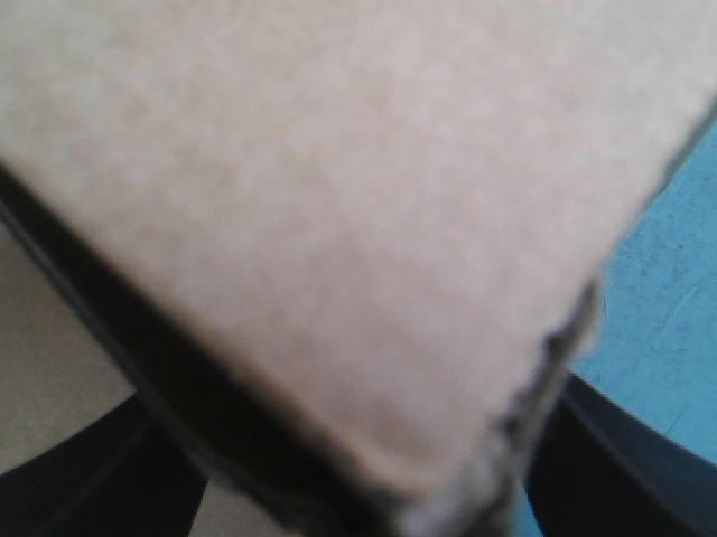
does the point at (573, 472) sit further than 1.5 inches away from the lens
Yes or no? yes
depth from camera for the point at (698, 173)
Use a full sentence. The estimated depth of the point at (698, 173) from the camera is 9.9 inches.
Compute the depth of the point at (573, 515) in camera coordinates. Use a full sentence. Measured from the camera, the point at (573, 515) is 3.6 inches away.
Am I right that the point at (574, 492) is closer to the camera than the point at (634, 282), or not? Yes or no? yes
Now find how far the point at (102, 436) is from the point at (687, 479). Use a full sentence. Measured point to point, the point at (687, 479) and the point at (102, 436) are 3.2 inches apart.
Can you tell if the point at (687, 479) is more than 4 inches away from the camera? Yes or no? no
